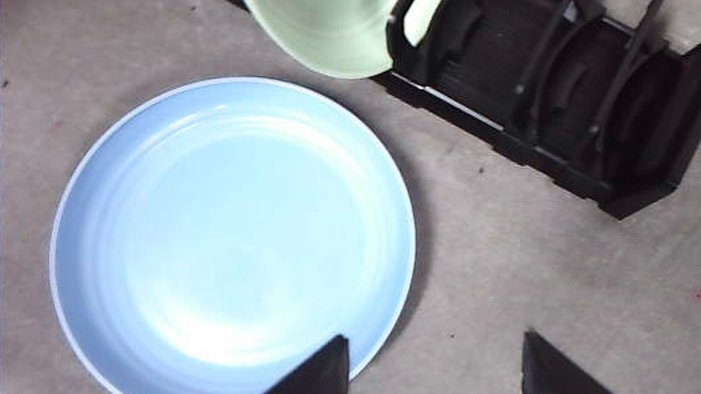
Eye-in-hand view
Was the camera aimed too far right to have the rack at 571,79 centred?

no

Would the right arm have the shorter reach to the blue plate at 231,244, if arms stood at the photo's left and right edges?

no

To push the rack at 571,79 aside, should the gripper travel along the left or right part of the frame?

right

